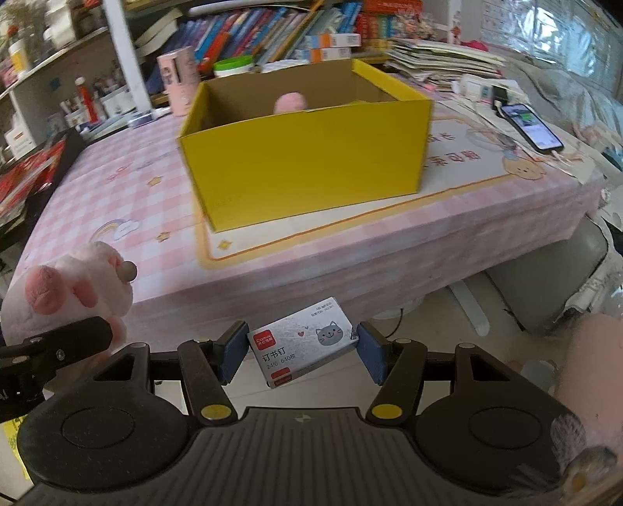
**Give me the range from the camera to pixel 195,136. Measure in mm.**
228 millimetres.

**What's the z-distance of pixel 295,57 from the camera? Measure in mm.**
706 millimetres.

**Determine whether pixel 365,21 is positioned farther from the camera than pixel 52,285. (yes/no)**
Yes.

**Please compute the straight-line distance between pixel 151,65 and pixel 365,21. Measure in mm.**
651 millimetres.

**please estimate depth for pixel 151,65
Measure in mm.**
605 millimetres.

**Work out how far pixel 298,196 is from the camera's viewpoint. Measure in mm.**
302 millimetres.

